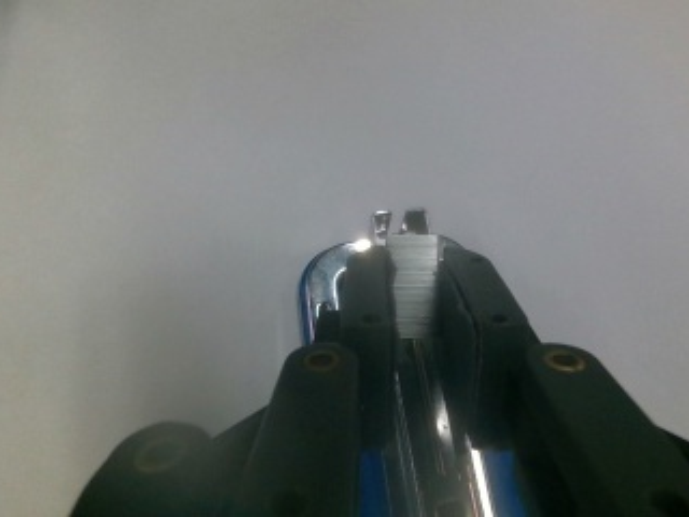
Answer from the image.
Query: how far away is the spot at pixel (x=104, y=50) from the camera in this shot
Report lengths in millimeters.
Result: Around 199mm.
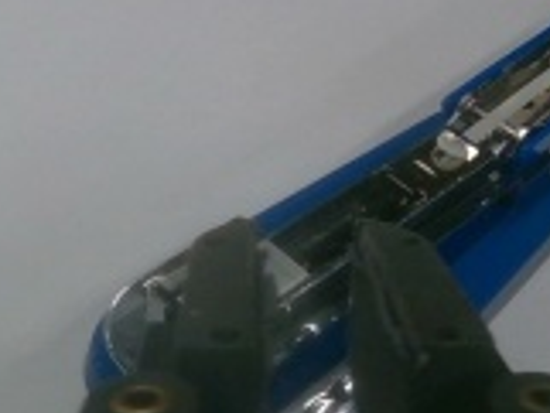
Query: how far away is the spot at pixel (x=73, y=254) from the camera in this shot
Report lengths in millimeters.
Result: Around 181mm.
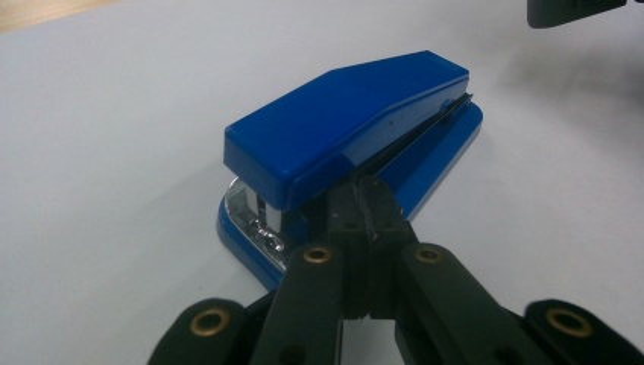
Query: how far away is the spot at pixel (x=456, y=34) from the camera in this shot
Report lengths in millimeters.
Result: Around 229mm.
